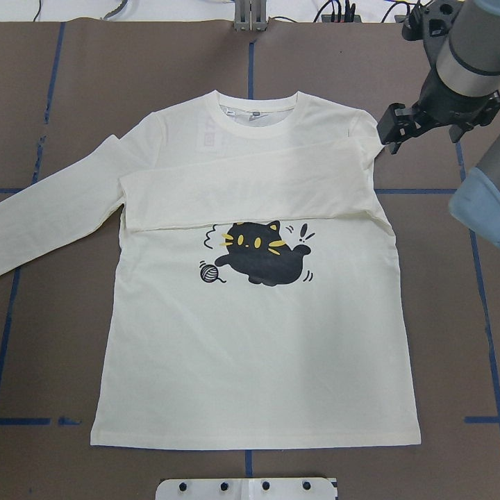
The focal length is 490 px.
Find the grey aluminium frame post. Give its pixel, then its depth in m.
(251, 16), 0.989 m
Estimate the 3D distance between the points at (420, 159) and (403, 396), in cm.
44.4
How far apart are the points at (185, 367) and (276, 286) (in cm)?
19.9
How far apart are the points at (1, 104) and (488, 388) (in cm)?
103.8
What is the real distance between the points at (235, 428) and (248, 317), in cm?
17.5
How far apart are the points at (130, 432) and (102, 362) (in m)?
0.121
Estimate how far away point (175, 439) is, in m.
0.743
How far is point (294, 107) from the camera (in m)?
0.963
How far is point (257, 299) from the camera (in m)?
0.825
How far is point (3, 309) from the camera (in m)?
0.819
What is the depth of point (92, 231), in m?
0.862
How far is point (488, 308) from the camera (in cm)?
82.3
